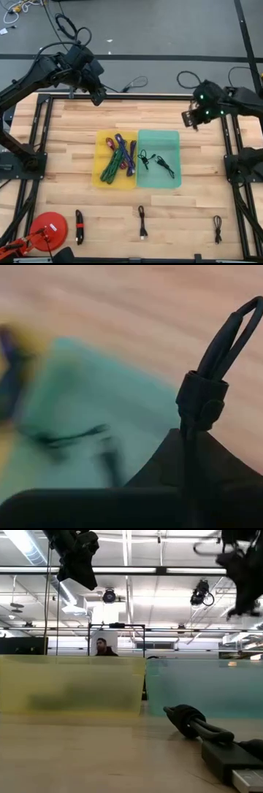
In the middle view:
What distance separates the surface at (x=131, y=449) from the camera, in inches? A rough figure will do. ~13 in.
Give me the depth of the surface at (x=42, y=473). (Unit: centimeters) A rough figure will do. ~39 cm.
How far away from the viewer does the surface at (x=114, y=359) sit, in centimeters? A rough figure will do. ~34 cm.
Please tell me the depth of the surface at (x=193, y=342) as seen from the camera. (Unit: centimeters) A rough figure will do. ~30 cm.
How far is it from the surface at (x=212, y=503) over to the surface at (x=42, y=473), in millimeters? ~371 mm.
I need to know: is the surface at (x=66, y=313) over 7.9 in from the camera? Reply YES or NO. YES.
